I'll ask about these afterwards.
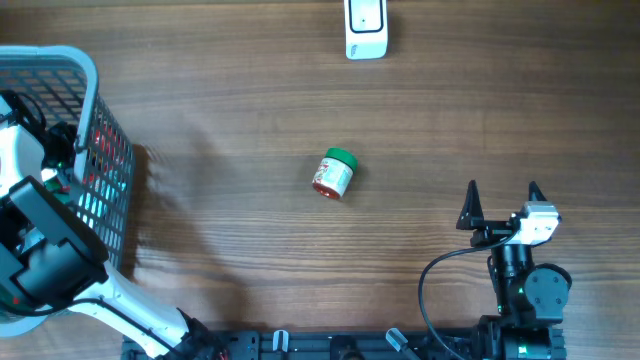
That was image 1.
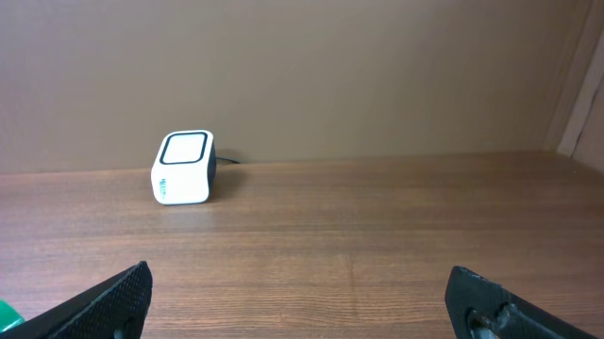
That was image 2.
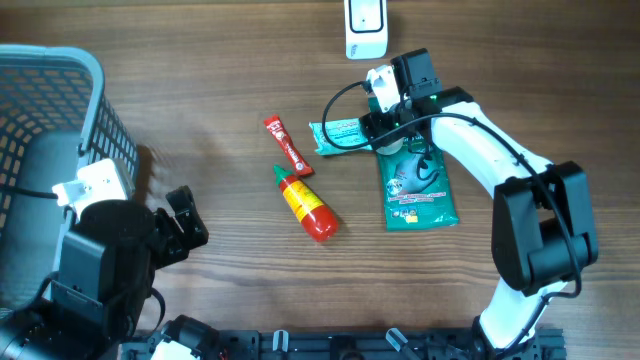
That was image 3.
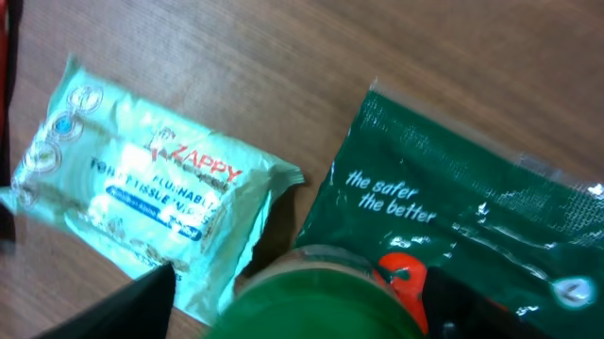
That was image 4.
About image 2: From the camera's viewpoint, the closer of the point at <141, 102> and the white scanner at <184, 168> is the white scanner at <184, 168>.
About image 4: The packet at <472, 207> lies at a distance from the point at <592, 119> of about 7.5 cm.
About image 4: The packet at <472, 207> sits 14.6 cm from the camera.
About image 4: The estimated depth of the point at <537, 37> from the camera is 15.3 cm.
